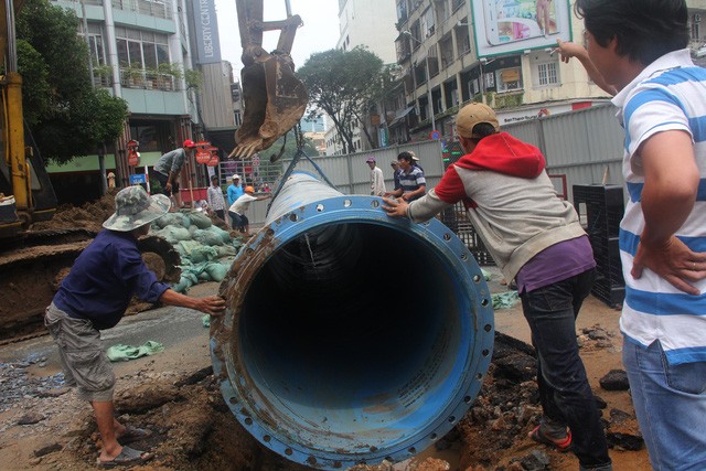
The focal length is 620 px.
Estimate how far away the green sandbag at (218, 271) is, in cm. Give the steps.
Edge pixels: (205, 269), (228, 269)
Actual span ≈ 35.7 cm
Apparent span = 228 − 205 = 23 px
Distance = focal length × actual span ÷ apparent span = 620 × 35.7 ÷ 23 = 962.3 cm
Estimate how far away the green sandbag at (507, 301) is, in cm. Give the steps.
Edge pixels: (491, 302), (519, 298)
Actual span ≈ 28.4 cm
Apparent span = √((519 − 491)² + (302 − 298)²) = 28 px
Distance = focal length × actual span ÷ apparent span = 620 × 28.4 ÷ 28 = 628.9 cm
